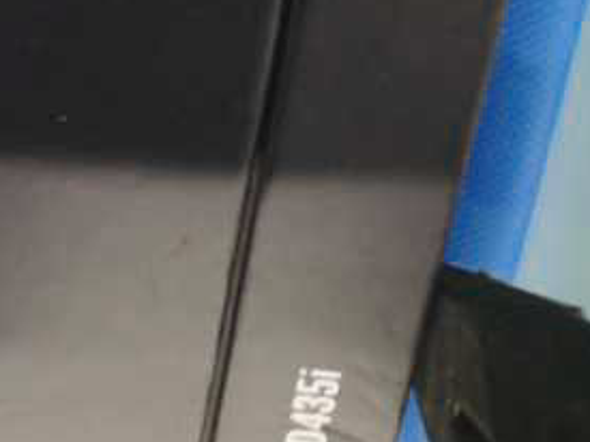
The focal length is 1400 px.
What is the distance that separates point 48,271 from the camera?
15.0cm

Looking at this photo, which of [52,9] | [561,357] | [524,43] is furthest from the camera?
[524,43]

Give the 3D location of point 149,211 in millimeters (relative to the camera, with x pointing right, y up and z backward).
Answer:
(-15, 1, -147)

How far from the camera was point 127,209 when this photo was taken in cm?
14.7

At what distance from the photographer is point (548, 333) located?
4.87 inches

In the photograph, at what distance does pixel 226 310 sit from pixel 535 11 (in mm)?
97

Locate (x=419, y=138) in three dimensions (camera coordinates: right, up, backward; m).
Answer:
(0.013, 0.008, -0.146)

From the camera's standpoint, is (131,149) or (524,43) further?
(524,43)

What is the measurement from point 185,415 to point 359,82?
4.3 centimetres

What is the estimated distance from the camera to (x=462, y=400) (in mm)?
142

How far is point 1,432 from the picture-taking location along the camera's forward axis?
0.158 meters

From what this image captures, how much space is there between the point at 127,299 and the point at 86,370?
0.010 m

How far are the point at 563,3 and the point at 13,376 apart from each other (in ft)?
0.377

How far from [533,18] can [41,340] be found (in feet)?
0.356

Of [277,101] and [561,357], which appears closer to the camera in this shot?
[561,357]

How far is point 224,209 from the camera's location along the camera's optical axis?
148mm

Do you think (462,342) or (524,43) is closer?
(462,342)

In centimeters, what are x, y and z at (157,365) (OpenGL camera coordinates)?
(-1.5, -1.6, -15.5)

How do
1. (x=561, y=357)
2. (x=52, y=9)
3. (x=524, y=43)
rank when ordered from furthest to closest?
(x=524, y=43) > (x=52, y=9) > (x=561, y=357)

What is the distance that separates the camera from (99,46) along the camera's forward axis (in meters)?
0.140

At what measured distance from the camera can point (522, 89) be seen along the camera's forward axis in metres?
0.231

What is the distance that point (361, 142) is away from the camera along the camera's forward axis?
0.477 ft
